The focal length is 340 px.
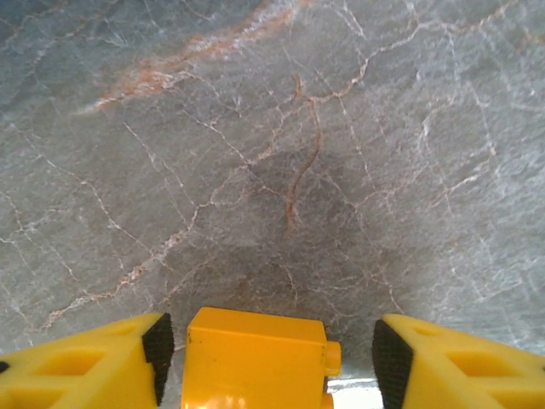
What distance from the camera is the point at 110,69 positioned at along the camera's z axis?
10.3 centimetres

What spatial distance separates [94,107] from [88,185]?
2.4 cm

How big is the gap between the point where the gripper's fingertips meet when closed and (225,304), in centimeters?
1.9

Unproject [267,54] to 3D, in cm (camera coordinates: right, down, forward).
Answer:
(0.0, -4.5, 9.9)

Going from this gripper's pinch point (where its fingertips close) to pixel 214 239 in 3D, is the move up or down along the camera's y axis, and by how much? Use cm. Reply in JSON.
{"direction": "up", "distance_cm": 2.4}

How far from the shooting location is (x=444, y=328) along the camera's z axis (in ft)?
0.260

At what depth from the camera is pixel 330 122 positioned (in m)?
0.099

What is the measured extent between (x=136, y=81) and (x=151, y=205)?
39 millimetres

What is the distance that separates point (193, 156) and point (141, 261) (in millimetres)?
37

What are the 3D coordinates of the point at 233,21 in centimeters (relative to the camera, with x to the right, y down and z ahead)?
(-1.0, -5.5, 9.9)

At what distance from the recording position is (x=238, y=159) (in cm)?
10.2

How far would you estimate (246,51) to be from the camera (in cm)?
10.0

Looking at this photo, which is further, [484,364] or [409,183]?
[409,183]

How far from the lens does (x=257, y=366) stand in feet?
0.290

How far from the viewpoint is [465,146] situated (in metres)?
0.097

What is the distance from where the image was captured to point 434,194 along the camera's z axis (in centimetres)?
9.8

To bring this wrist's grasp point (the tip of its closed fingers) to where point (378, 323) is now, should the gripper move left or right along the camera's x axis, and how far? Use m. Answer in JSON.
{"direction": "right", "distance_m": 0.028}

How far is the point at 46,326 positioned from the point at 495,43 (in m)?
0.163

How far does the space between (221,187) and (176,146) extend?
1.9 cm

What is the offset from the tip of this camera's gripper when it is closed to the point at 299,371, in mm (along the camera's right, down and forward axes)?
(7, 9, -6)

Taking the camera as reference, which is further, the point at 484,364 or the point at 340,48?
the point at 340,48

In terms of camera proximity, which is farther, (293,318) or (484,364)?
(293,318)

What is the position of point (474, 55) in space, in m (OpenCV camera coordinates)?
(0.059, -0.043, 0.095)

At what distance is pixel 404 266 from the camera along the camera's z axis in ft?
0.328

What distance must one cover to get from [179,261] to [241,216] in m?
0.024
